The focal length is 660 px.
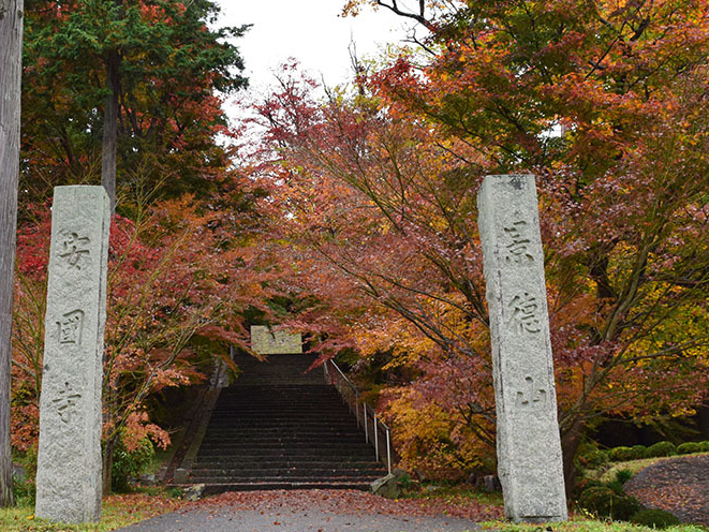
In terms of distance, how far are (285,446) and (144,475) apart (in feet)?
11.3

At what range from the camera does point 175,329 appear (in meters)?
9.38

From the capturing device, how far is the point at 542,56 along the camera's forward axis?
8.40 metres

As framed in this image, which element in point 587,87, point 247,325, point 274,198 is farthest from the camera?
point 247,325

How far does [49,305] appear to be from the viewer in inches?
204

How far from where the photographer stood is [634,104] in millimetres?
7729

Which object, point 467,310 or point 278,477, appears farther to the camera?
point 278,477

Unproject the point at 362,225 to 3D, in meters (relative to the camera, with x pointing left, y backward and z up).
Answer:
(-0.09, -8.94, 0.54)

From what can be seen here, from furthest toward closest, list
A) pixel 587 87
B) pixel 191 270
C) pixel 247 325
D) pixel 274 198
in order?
pixel 247 325, pixel 274 198, pixel 191 270, pixel 587 87

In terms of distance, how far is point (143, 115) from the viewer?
44.2 feet

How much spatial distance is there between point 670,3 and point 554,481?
21.1ft

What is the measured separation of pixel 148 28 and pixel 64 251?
7.17 m

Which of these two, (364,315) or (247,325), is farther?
(247,325)

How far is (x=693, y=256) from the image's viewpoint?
22.8 ft

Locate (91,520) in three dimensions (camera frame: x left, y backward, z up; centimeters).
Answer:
(205, -507, -199)

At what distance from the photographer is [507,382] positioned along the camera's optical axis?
547cm

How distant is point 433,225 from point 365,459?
7302mm

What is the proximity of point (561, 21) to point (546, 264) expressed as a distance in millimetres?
3141

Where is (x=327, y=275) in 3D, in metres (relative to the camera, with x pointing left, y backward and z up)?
(0.36, -8.64, -0.12)

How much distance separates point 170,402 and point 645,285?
13.8 meters

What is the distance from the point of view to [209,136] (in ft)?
43.7

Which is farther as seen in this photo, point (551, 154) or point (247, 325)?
point (247, 325)

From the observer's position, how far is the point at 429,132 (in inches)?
359
